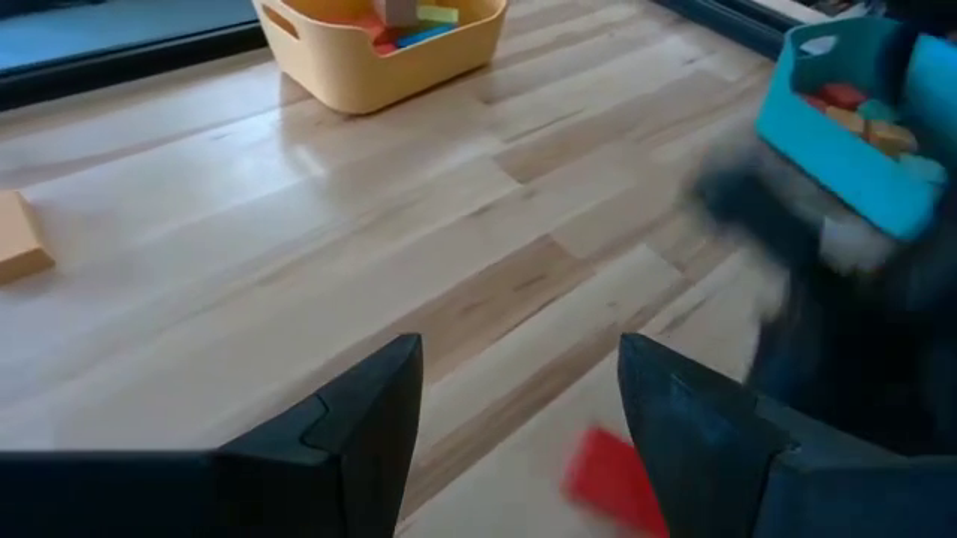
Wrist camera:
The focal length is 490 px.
<question>Left or right of the gripper: the teal tray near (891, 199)?</question>
<answer>right</answer>
<question>Teleop check — nudging the hand 44 cm forward, would it still be short of the teal tray?</question>
<answer>nope</answer>
